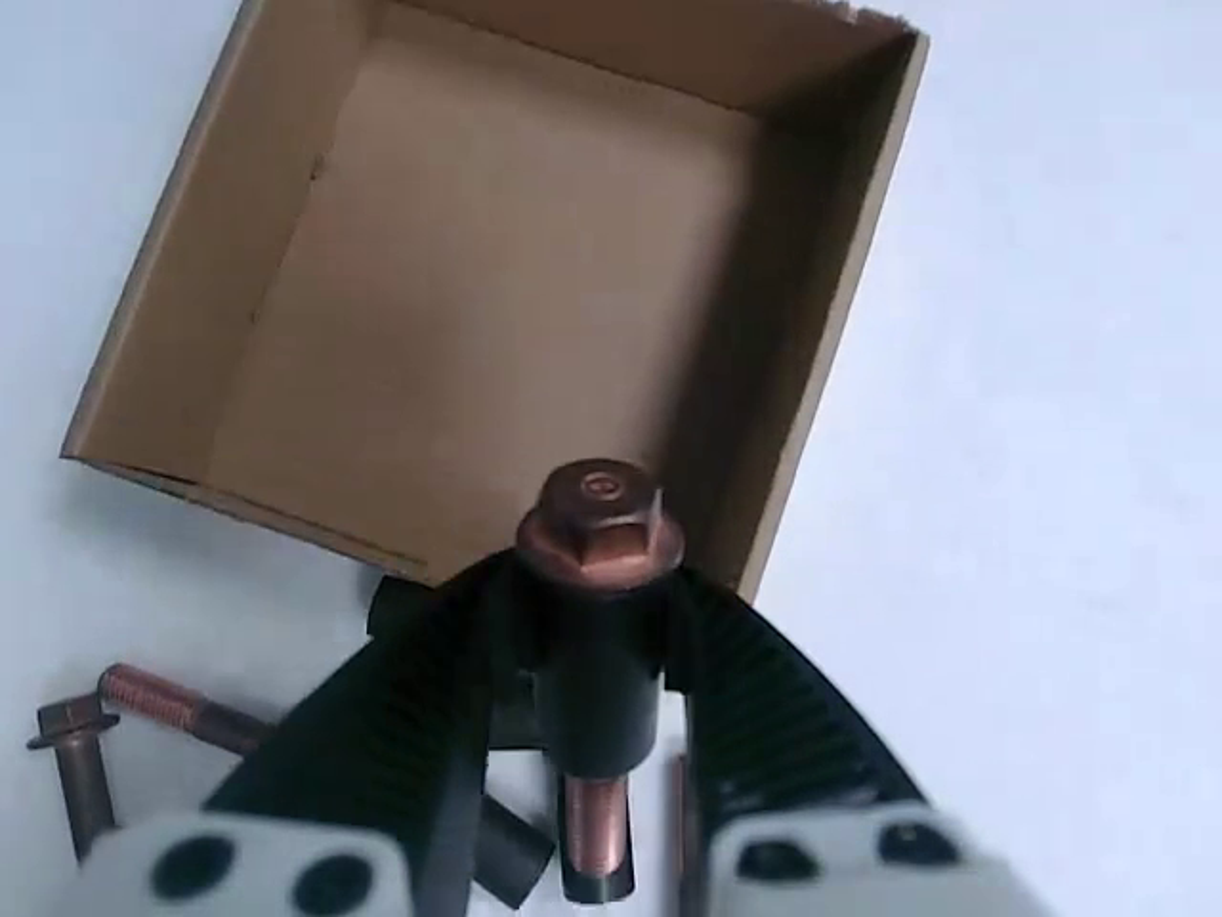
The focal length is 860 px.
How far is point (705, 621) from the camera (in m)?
0.118
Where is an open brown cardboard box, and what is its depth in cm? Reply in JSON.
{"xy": [497, 325], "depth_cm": 23.6}
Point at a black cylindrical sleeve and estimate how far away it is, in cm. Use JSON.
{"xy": [598, 696], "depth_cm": 12.4}
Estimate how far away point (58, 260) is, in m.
0.245
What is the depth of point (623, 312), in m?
0.236
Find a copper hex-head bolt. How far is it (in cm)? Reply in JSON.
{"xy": [602, 522], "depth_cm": 11.0}
